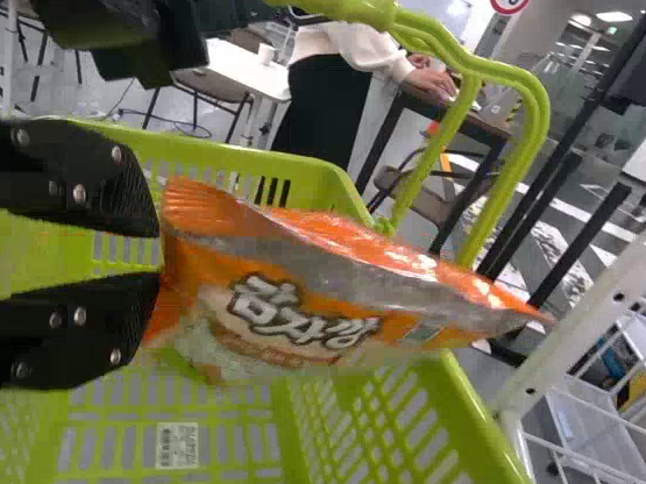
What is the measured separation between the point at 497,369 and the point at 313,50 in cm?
161.3

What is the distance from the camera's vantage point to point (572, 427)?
67.72 inches

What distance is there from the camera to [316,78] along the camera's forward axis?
1.505m

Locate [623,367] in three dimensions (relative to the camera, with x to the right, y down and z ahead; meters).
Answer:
(1.361, 0.569, 2.073)

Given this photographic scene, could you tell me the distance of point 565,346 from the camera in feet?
0.834

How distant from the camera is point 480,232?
0.881 feet

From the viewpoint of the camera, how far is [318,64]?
1484 mm

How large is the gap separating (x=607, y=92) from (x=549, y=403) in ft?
3.999

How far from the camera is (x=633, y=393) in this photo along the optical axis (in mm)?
1870

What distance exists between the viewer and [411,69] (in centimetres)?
136.1

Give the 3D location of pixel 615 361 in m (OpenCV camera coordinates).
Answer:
(1.370, 0.562, 2.146)

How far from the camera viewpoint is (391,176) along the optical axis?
7.493 feet

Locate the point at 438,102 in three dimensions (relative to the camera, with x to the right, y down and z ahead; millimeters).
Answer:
(323, -391, 1298)

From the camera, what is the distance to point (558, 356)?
25.8 cm

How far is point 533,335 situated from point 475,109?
147.6cm
